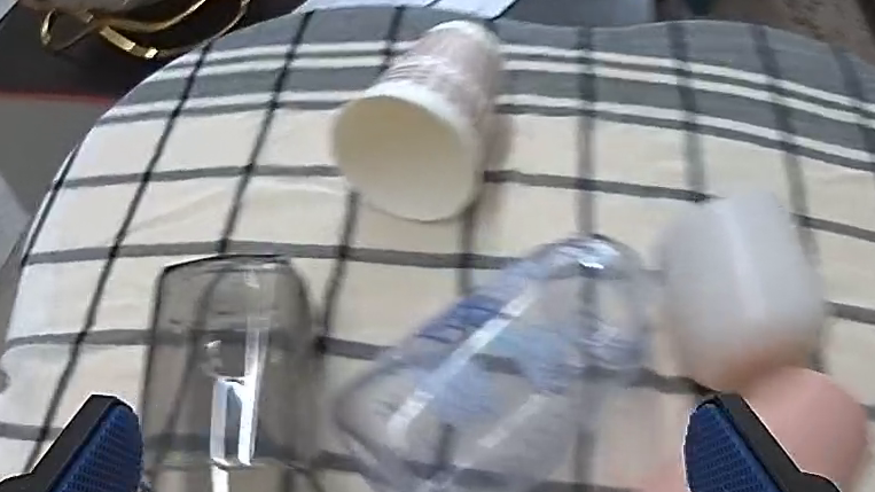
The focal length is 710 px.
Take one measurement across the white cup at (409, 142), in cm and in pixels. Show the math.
Real size ≈ 9.4 cm
Opposite edges: (397, 216), (428, 33)
Apparent size = √((428 - 397)² + (216 - 33)²) = 186 px
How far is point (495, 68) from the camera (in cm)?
36.2
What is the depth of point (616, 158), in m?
0.37
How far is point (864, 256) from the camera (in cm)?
31.5
